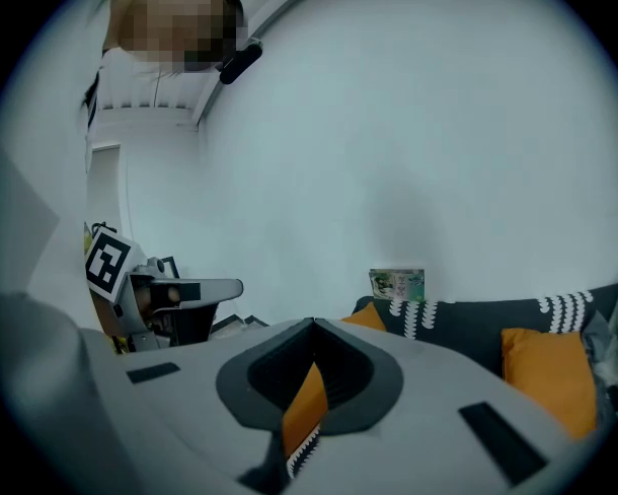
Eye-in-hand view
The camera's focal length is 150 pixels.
Compute the depth of point column 269, row 116 in camera coordinates. Measure in mm. Format: JSON
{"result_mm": 784}

Tell me: the book at column 398, row 285 or point column 428, row 257, which is nearer the camera? Format: JSON
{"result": "point column 428, row 257"}

Depth-wise, which is further back, point column 262, row 279 or point column 204, row 264? Format: JSON
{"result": "point column 204, row 264"}

